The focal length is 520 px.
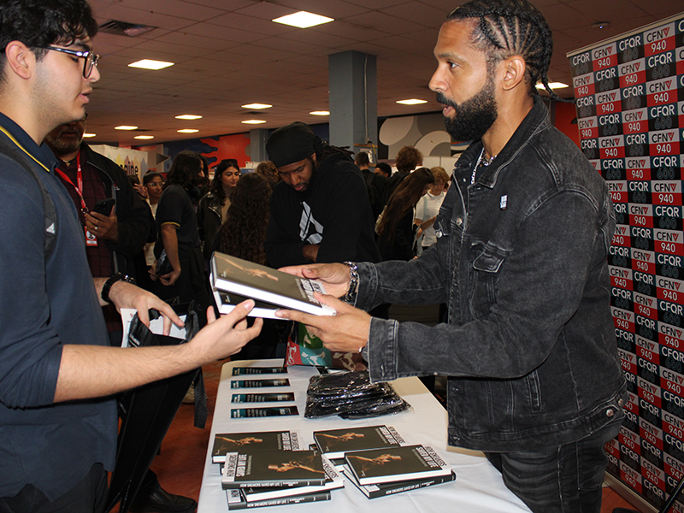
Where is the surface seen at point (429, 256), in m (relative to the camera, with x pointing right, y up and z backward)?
(0.28, 0.00, -1.68)

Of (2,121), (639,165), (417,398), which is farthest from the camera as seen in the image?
(639,165)

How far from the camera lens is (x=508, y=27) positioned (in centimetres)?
126

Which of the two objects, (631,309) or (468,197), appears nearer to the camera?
(468,197)

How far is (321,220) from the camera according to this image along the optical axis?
2.75m

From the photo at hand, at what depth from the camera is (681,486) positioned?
1972mm

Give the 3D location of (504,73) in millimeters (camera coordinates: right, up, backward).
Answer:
(398, 448, -1285)

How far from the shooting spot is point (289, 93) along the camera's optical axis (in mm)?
11452

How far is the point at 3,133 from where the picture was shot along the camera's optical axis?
1.05 m

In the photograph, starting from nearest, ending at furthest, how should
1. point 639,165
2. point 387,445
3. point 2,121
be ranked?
point 2,121 < point 387,445 < point 639,165

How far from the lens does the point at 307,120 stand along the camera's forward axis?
16.2 meters

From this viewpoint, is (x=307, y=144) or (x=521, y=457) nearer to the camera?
(x=521, y=457)

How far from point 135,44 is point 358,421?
23.9 ft

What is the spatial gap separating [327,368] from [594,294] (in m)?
1.28

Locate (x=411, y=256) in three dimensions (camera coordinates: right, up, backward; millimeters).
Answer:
(752, 4, -5653)

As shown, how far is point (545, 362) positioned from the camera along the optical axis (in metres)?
1.25

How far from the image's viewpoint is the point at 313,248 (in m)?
2.70

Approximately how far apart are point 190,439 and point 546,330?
297 centimetres

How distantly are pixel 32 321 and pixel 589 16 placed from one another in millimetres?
7234

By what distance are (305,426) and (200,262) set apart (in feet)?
8.97

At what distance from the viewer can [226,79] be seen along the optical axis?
32.4 ft

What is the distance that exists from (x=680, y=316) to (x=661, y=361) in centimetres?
26

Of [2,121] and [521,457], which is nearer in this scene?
[2,121]
